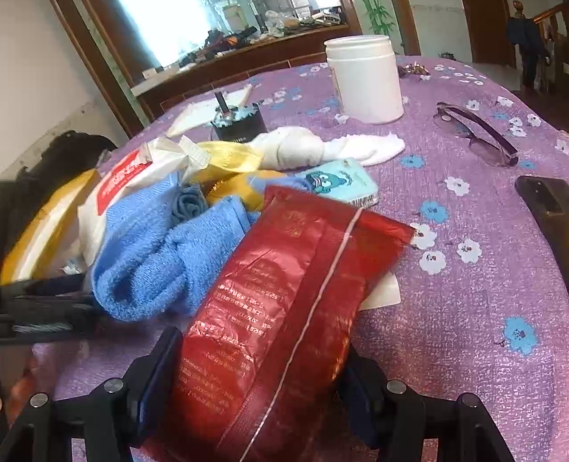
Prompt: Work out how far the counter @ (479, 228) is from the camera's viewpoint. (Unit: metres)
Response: 0.159 metres

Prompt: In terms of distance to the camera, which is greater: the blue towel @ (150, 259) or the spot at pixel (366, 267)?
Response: The blue towel @ (150, 259)

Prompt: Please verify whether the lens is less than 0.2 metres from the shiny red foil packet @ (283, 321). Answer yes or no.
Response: Yes

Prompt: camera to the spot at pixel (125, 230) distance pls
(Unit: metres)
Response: 0.150 metres

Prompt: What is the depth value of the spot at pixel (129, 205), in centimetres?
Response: 16.3 centimetres

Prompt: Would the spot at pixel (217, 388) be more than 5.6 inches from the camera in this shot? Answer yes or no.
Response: No

